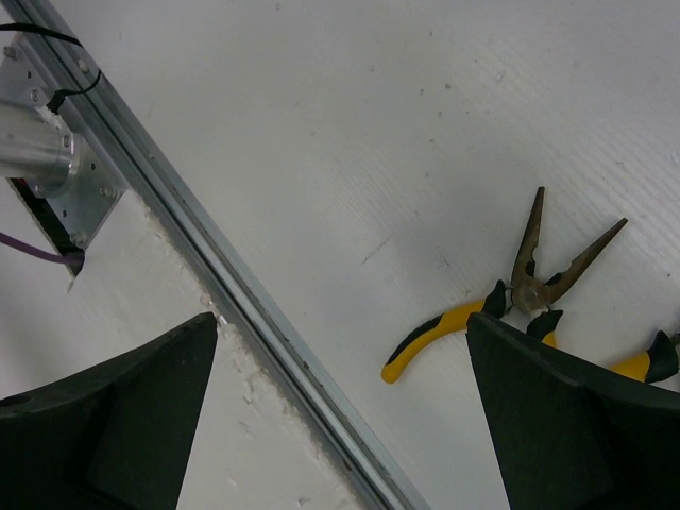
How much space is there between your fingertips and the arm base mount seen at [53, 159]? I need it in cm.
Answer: approximately 34.5 cm
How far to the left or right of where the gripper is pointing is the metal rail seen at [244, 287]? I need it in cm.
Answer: 7.4 cm to the left
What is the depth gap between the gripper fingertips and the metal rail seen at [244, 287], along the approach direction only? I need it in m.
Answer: approximately 0.116 m
